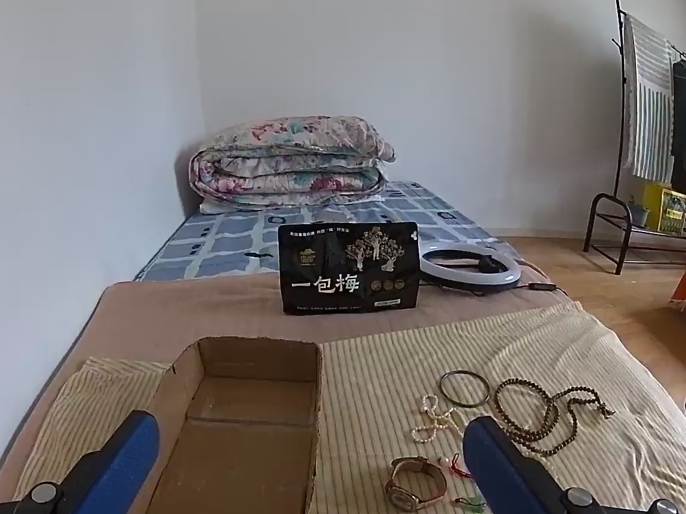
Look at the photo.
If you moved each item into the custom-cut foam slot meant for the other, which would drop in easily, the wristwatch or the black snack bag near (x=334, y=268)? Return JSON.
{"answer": "the wristwatch"}
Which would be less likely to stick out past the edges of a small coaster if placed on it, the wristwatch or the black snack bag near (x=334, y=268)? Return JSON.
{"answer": "the wristwatch"}
